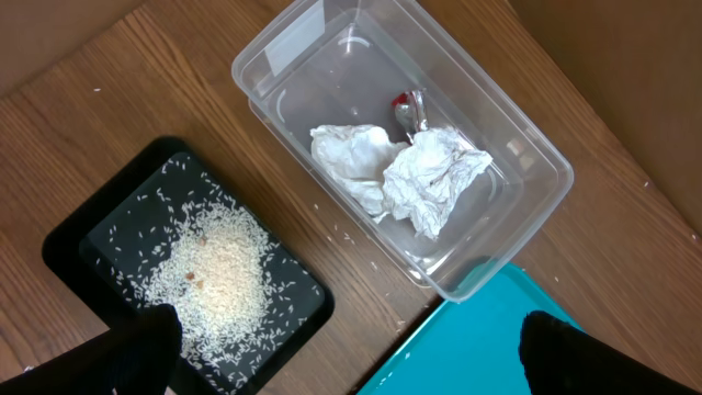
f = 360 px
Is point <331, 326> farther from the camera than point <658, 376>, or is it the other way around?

Point <331, 326>.

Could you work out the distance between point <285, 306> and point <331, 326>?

~5.9 centimetres.

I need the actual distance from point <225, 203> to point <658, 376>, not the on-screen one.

~41.1 centimetres.

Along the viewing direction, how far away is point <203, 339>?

~40.5 centimetres.

